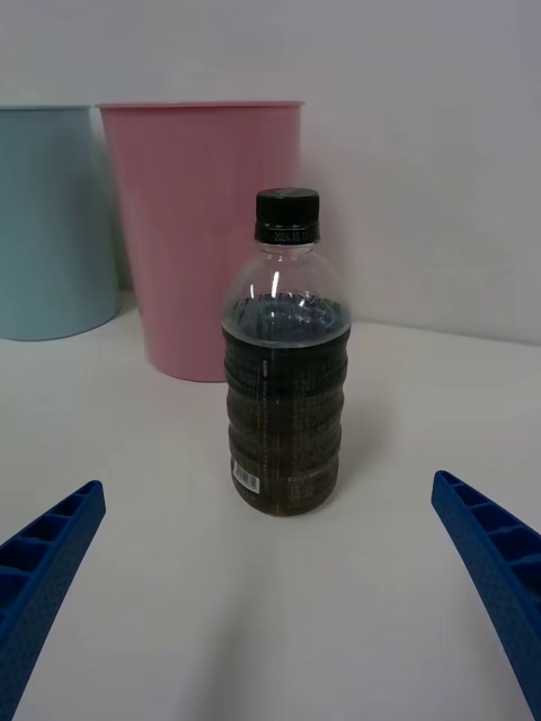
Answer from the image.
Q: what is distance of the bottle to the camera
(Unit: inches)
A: 8.6
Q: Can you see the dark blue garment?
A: no
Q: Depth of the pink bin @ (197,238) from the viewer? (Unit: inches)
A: 13.4
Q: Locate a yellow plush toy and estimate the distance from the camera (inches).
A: no yellow plush toy in this image
